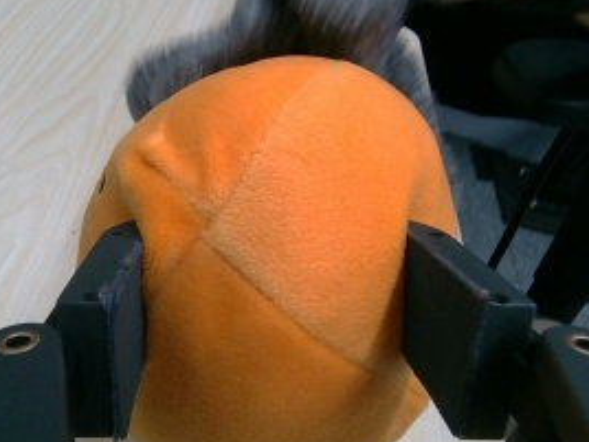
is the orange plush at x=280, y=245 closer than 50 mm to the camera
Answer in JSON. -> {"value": false}
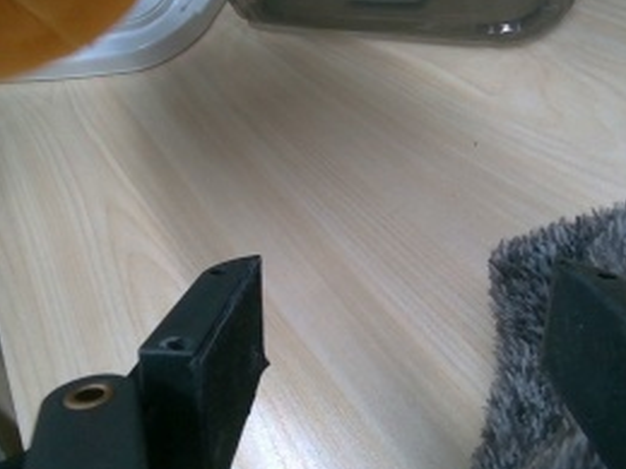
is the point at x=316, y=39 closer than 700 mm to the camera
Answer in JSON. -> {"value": true}
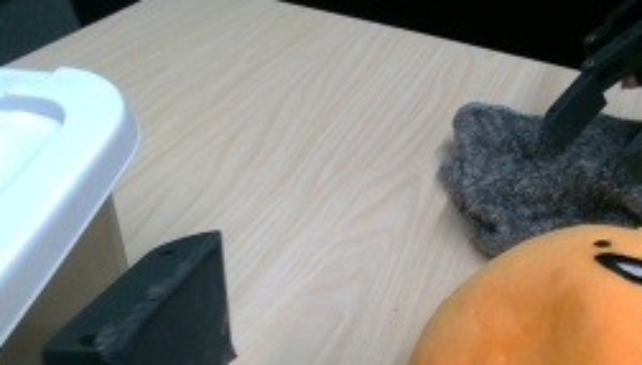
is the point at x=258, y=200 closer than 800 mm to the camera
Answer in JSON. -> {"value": true}
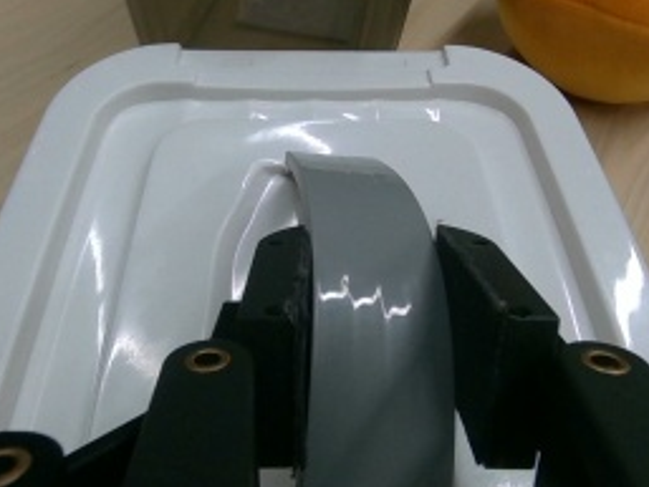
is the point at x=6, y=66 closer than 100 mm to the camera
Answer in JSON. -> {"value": false}
